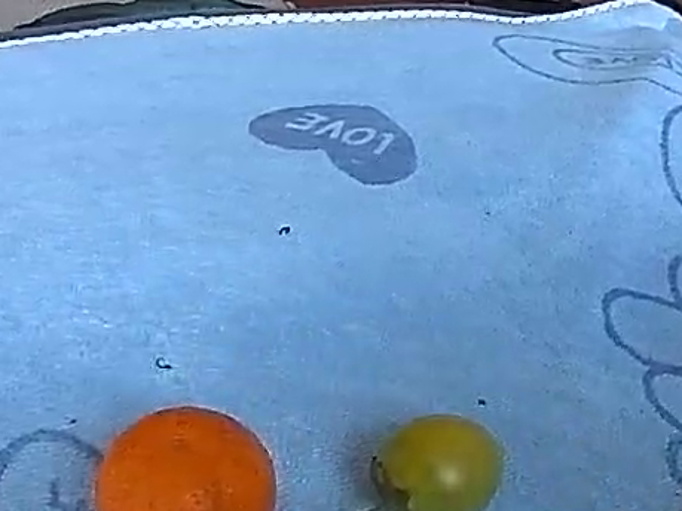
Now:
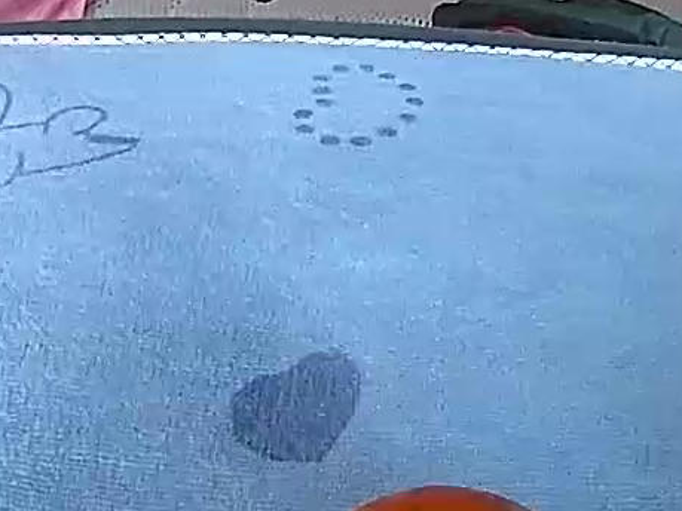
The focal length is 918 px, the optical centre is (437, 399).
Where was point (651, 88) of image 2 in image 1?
[140, 46]
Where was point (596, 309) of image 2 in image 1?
[53, 213]
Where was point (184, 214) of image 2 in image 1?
out of view
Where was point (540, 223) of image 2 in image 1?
[16, 163]
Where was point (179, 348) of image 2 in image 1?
out of view
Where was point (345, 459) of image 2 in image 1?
out of view
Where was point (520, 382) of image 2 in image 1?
out of view
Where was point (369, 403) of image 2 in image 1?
out of view
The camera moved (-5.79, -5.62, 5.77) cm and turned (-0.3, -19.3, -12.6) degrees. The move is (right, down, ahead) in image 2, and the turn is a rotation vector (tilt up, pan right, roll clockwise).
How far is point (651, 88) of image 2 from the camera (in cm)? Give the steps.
Match in image 1: (140, 46)
Lens distortion: too large to triangulate
Estimated depth ≈ 38.5 cm
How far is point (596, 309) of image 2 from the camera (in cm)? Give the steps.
Match in image 1: (53, 213)
Lens distortion: too large to triangulate
Estimated depth ≈ 26.0 cm
